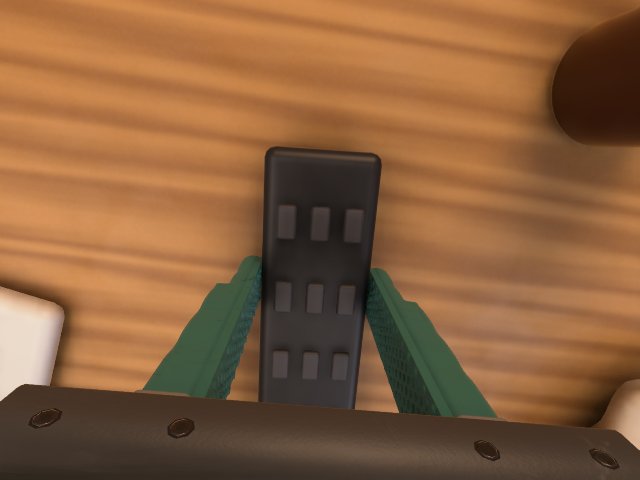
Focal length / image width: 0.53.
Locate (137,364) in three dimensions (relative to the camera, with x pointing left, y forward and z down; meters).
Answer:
(0.121, 0.232, 0.083)

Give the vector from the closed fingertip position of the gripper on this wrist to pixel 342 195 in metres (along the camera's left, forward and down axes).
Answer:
(-0.015, -0.031, -0.047)

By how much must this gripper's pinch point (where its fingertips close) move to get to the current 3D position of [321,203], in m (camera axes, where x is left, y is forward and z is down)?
(-0.004, -0.030, -0.043)

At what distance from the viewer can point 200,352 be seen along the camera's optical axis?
105 mm

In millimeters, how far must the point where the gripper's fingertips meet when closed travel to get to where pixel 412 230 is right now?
68

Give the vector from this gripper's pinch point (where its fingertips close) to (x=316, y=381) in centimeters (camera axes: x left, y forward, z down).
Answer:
(-0.1, -0.3, 5.8)

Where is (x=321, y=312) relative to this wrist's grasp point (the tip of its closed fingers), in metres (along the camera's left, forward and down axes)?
(-0.004, -0.018, 0.015)

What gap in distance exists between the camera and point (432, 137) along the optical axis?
201 millimetres

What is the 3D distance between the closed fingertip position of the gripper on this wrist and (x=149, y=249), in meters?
0.102

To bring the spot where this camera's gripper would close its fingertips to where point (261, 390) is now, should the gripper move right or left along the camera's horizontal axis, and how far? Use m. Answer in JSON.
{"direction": "left", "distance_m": 0.031}

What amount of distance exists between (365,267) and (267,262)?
5.2 centimetres

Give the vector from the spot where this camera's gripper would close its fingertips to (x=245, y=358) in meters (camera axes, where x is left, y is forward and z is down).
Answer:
(0.046, 0.027, 0.055)

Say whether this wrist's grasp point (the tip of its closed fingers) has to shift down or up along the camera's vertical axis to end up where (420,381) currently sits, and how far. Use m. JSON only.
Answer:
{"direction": "down", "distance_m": 0.020}

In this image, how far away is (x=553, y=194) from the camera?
0.212 meters

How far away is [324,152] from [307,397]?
14.1 cm

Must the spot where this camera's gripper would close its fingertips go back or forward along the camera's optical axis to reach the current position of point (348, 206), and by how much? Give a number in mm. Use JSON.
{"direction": "back", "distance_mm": 29}

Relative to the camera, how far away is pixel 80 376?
9.16 inches

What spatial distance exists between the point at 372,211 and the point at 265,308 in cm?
7.8

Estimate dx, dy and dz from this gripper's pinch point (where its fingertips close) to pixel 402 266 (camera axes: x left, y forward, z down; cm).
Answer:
(-5.5, 1.4, -0.8)

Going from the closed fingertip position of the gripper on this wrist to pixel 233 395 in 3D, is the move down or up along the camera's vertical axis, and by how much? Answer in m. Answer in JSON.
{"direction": "down", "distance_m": 0.083}
